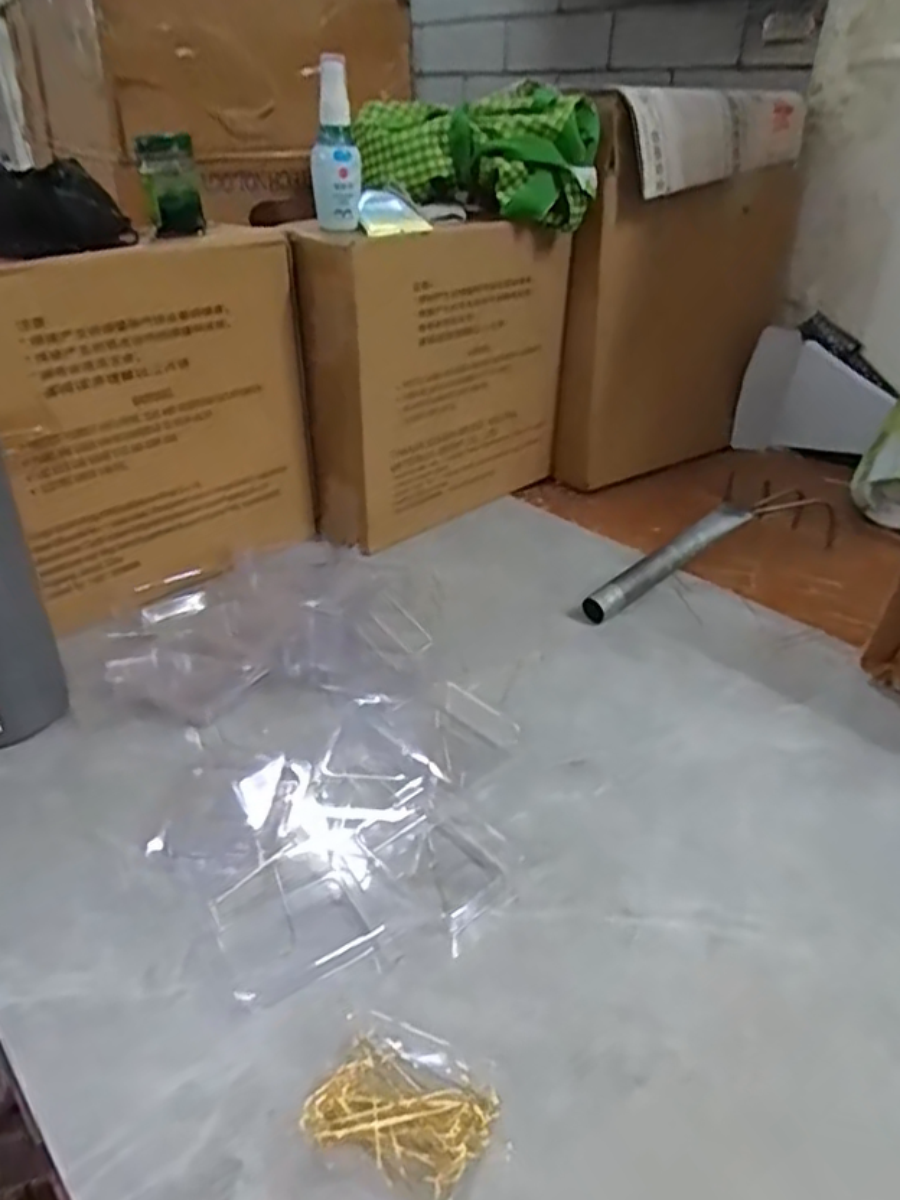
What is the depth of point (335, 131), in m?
0.62
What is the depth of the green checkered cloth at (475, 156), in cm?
74.4
